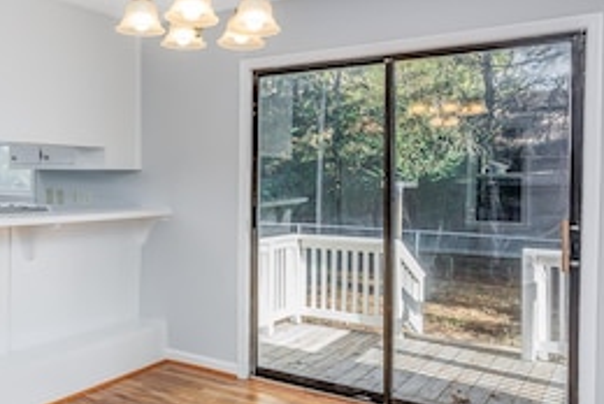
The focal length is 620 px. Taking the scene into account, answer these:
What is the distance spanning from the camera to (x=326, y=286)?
4.13m

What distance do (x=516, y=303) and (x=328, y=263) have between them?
42.9 inches

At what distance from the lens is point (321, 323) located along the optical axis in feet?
13.8

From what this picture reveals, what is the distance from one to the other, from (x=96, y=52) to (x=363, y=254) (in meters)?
2.24

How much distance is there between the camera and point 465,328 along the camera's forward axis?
146 inches

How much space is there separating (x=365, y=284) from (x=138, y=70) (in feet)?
7.35

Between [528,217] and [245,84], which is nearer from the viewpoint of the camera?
[528,217]

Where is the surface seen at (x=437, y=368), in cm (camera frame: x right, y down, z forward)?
(72, 95, 382)

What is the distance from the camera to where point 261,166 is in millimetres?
4202

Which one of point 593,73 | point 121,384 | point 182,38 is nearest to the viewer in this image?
point 182,38

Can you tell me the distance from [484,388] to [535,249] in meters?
0.83

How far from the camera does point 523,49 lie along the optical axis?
3.51 meters

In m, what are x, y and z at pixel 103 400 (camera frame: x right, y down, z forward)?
(-1.22, 1.21, 3.63)

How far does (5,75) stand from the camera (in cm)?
344

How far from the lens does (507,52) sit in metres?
3.54

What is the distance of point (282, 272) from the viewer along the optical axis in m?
4.27

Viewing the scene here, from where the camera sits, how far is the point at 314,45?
3927 mm

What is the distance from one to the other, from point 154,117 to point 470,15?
2198 mm

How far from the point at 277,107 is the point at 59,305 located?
6.40 ft

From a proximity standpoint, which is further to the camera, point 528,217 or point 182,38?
point 528,217

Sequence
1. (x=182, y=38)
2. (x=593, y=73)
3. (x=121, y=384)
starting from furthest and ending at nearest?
(x=121, y=384) > (x=593, y=73) > (x=182, y=38)

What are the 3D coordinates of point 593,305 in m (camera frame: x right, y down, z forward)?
(1.33, 0.49, 3.31)

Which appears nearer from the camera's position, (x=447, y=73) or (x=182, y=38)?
(x=182, y=38)
